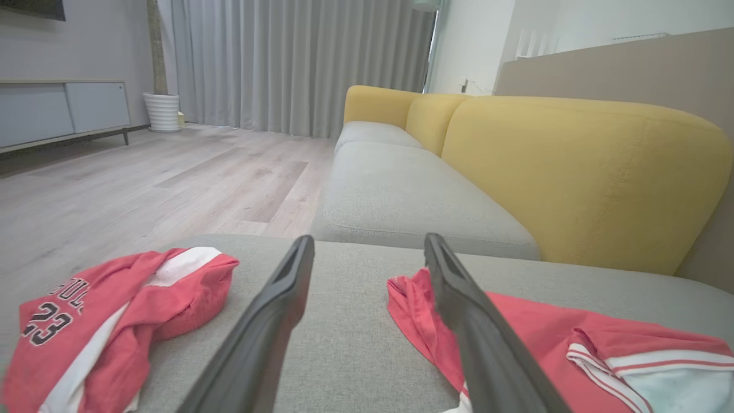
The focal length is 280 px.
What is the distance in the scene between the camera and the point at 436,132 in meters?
1.731

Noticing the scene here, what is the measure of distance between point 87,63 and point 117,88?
458 millimetres

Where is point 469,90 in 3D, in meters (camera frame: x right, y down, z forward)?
(0.772, -0.975, 2.102)

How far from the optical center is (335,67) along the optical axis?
3.411 metres

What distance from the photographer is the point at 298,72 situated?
3.384m

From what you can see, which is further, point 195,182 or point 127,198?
point 195,182

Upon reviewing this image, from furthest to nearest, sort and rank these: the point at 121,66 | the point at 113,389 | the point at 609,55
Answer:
the point at 121,66 → the point at 609,55 → the point at 113,389

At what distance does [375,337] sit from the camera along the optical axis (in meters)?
0.287

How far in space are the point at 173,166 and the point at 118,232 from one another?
0.964 meters

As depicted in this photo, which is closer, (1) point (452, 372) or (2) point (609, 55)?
(1) point (452, 372)

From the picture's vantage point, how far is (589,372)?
0.243 metres

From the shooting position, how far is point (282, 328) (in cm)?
7.2

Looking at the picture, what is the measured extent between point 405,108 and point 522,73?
138.9 centimetres

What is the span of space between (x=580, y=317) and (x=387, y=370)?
22.7 centimetres

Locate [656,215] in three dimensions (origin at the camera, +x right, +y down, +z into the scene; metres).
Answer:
(0.620, -0.007, 0.574)

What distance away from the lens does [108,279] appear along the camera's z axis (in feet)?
0.854

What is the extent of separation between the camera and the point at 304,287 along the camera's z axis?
0.088 metres
